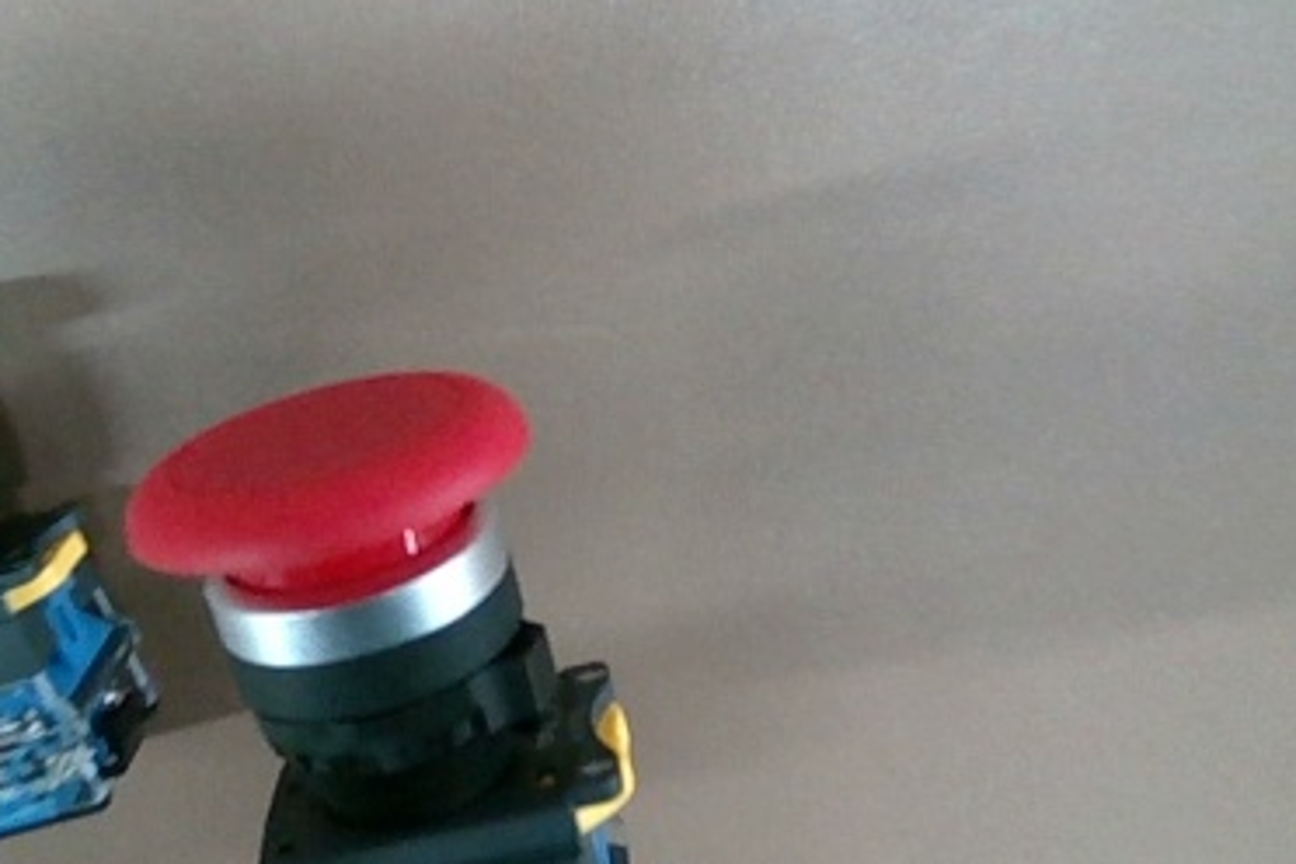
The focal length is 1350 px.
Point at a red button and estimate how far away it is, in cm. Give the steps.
Position in the image: (332, 492)
Edge pixels: (142, 558), (529, 429)
Span in pixels = sqrt((529 - 142)**2 + (558 - 429)**2) = 408 px
Actual span ~ 3.9 cm
Distance from the camera = focal length * actual span / span in pixels = 1350 * 3.9 / 408 = 12.9 cm
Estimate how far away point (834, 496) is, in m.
0.219
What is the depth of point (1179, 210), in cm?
20.3
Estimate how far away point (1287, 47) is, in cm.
19.5
